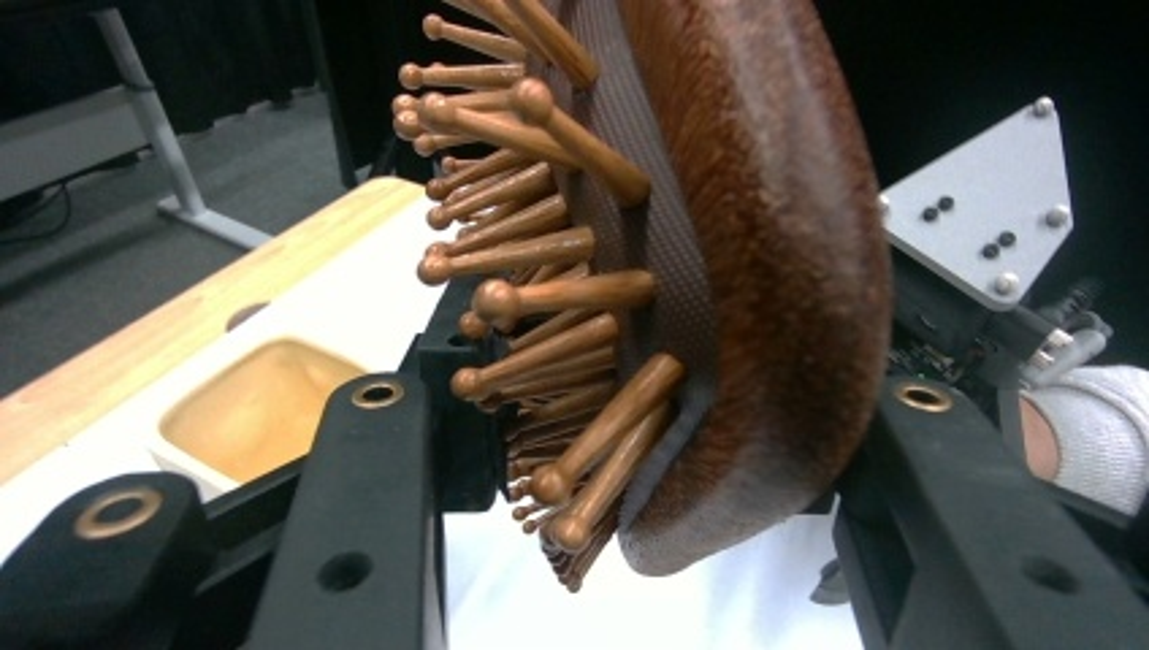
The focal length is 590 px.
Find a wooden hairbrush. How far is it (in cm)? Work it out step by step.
Pixel: (665, 209)
Edge pixels: (475, 300), (882, 238)
Span in the image = √((882 - 475)² + (300 - 238)²) = 412 px
Actual span ≈ 4.4 cm
Depth = focal length × actual span / span in the image = 590 × 4.4 / 412 = 6.3 cm
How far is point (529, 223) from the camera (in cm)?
8.9
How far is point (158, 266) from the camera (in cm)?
149.7
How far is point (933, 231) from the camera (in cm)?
19.6
